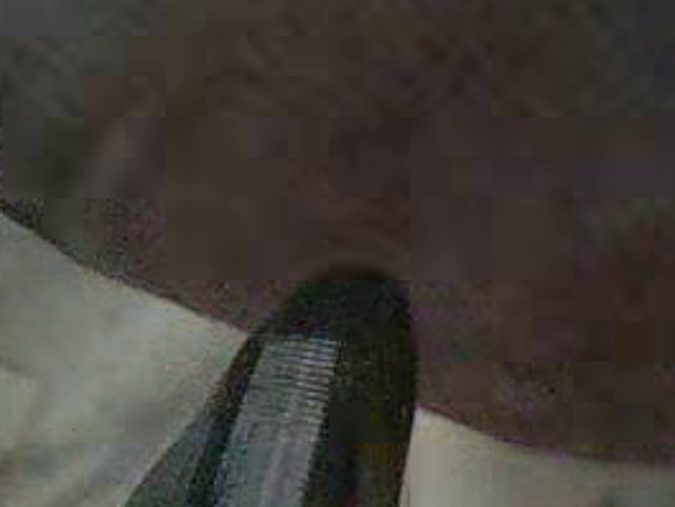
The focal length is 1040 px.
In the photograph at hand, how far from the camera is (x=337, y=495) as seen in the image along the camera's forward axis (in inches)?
2.64

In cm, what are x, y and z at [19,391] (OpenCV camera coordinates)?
(-21.9, 9.6, 76.4)

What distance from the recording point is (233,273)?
20.0cm

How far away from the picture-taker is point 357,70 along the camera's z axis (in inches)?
6.29

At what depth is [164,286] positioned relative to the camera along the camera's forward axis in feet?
0.714

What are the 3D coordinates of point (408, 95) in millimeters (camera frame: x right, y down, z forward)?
(11, -24, 158)

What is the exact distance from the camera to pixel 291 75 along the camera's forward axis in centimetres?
16.5

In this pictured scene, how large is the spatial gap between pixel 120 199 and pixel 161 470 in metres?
0.130

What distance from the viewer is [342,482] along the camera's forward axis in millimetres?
68

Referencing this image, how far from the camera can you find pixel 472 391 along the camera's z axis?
0.639ft

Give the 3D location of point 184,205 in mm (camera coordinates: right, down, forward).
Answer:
(-27, -9, 191)

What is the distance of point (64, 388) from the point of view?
0.795 m

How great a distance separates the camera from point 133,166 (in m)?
0.188

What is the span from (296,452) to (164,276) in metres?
0.148
